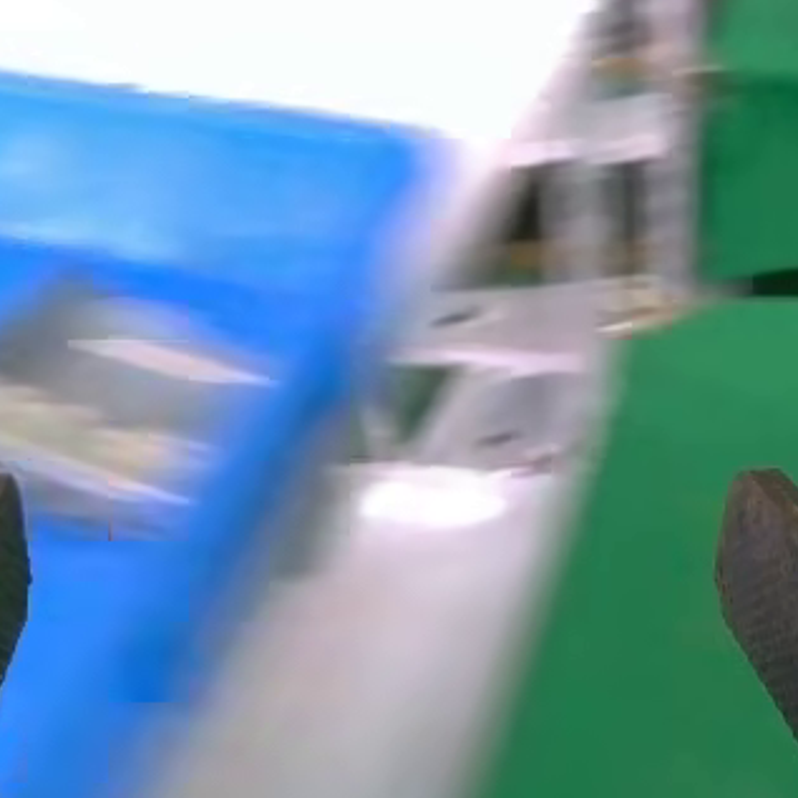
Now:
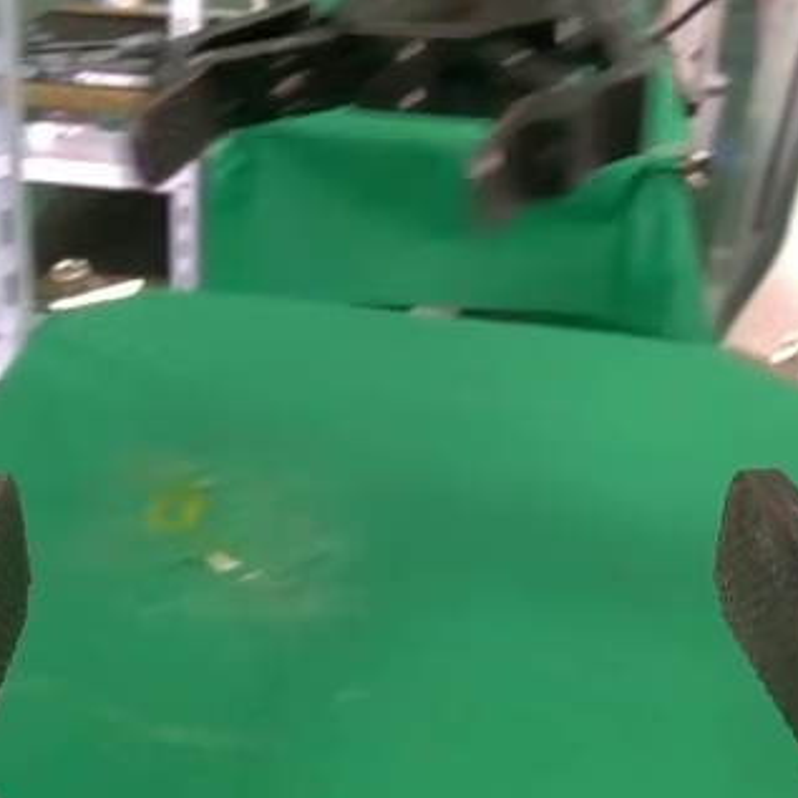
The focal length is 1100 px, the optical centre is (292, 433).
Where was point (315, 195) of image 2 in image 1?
out of view
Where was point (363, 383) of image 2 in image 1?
out of view
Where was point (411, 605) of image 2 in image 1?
out of view
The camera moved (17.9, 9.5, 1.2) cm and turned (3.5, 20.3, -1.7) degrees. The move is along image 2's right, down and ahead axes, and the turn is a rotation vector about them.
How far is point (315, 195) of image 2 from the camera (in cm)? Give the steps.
Match in image 1: out of view, so can't triangulate
Depth by eye: about 205.7 cm
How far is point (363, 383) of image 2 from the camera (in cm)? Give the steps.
Match in image 1: out of view, so can't triangulate
Depth by eye: about 78.1 cm
